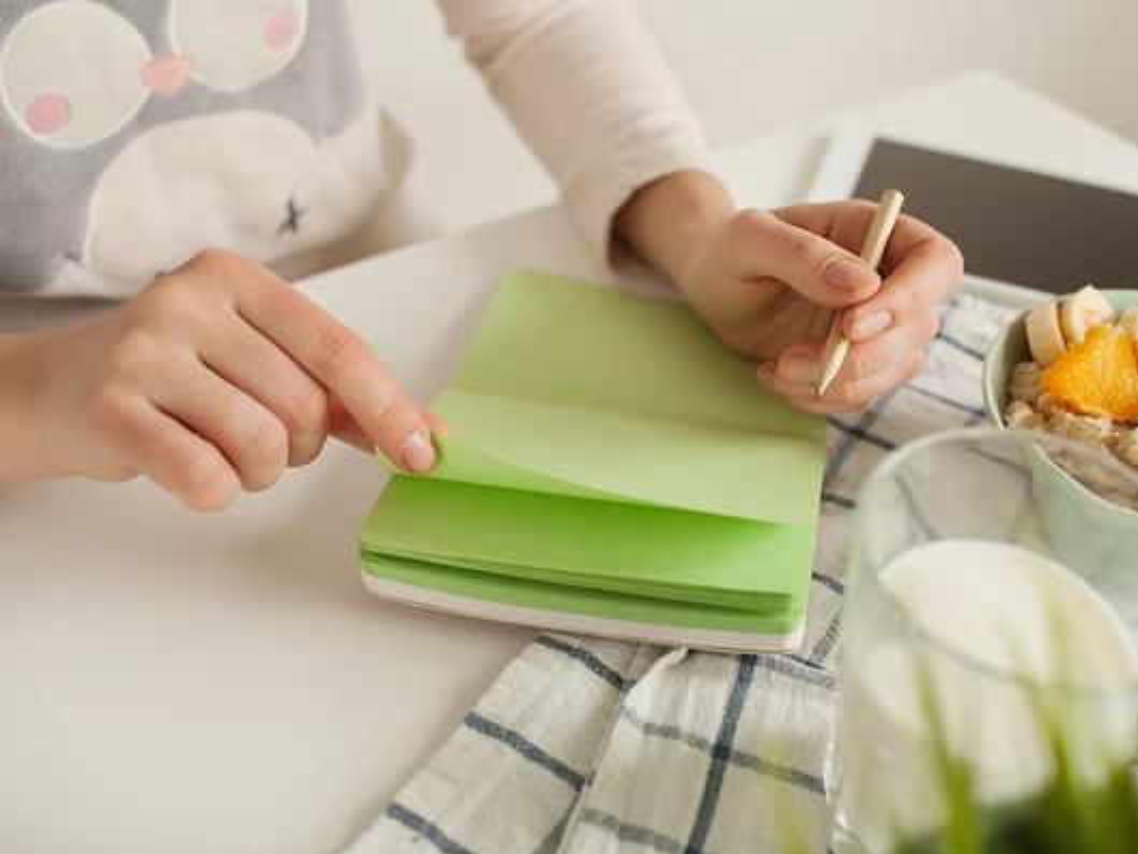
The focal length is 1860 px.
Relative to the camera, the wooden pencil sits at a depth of 608 mm.
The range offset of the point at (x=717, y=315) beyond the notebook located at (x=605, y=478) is 97 mm.
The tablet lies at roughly 760 mm from the camera.
